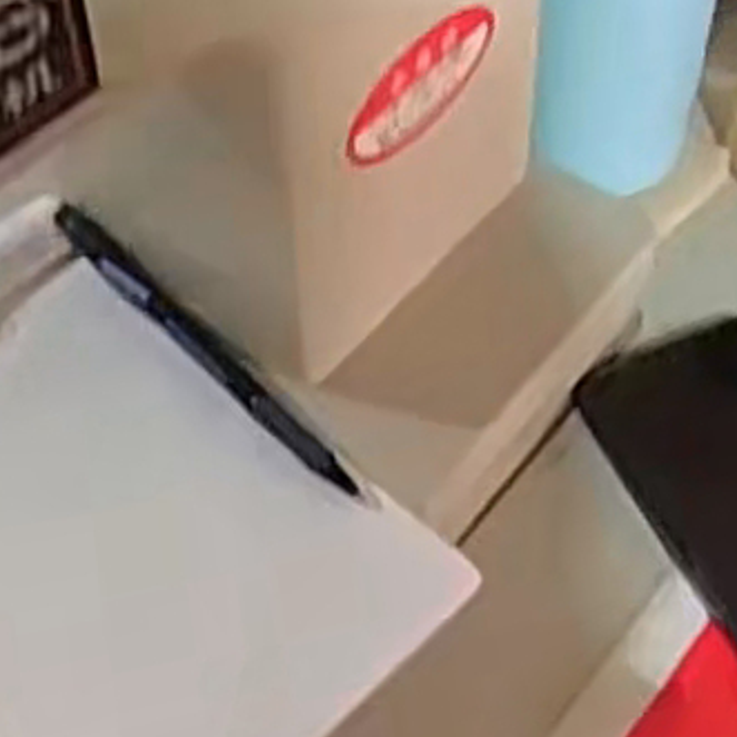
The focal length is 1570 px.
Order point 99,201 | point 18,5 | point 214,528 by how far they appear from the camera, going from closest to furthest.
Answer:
point 18,5, point 214,528, point 99,201

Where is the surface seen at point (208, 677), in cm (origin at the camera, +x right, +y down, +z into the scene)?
(-4.3, 8.3, 43.0)

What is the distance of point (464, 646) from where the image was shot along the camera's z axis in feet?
1.624

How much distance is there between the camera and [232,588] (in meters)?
0.446

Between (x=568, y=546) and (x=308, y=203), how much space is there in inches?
6.01

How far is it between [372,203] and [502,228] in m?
0.086

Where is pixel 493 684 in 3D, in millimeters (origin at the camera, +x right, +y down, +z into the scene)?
(39, 99, 491)

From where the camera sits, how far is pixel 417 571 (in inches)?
18.15

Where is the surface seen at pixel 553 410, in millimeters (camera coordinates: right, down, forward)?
(64, 15, 543)

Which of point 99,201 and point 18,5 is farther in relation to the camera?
point 99,201

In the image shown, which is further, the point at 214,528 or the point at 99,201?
the point at 99,201

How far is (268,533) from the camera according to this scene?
45.7 centimetres

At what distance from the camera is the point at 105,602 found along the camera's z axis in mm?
442

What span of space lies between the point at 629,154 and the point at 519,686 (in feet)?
0.712

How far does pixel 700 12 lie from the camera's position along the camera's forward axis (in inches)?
22.23

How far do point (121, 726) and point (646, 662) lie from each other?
171 mm

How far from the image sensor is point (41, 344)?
0.494 metres

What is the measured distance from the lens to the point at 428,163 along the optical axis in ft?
1.601

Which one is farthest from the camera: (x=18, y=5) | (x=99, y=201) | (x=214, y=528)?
(x=99, y=201)

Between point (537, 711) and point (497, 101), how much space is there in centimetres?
19.5

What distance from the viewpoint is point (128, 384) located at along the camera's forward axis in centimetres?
48.0
